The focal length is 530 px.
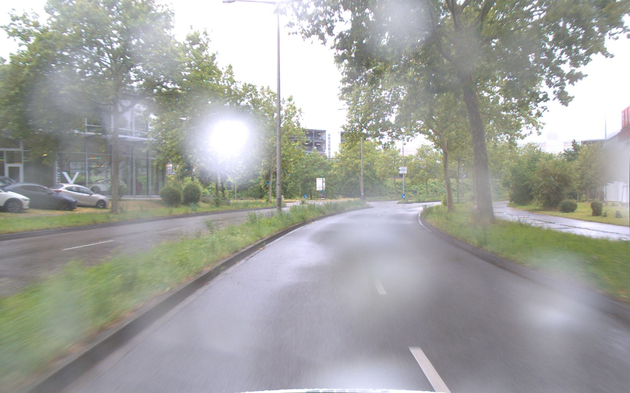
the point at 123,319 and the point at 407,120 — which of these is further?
the point at 407,120

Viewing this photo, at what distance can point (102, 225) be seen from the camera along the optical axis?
22.3 m

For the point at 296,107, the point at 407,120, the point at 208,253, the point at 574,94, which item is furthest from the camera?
the point at 296,107

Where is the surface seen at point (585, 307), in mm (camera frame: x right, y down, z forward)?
(3782, 1558, 7565)

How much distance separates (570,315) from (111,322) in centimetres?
565

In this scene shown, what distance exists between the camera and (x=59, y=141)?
28229 millimetres

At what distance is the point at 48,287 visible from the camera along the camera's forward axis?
6.46 metres

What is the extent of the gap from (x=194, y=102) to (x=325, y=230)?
1115cm

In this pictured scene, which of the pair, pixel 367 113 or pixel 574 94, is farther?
pixel 367 113

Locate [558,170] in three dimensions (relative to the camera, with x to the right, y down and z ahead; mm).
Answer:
(16804, -1550, 37304)

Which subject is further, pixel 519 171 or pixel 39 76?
pixel 519 171

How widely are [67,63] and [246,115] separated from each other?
16.6m

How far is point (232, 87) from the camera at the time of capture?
43477 mm

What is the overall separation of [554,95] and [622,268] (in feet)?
34.8

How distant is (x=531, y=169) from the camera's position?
4741 cm

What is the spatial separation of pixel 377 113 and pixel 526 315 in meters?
29.3

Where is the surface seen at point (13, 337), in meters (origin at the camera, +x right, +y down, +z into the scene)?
(-2.30, 1.03, 3.97)

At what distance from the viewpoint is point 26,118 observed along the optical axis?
24632 mm

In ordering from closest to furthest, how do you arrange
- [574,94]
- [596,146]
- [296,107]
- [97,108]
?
1. [574,94]
2. [97,108]
3. [296,107]
4. [596,146]

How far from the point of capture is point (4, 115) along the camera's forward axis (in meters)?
25.4

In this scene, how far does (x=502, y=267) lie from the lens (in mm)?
11635

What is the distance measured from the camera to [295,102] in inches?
2258

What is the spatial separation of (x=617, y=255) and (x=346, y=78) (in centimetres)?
1351
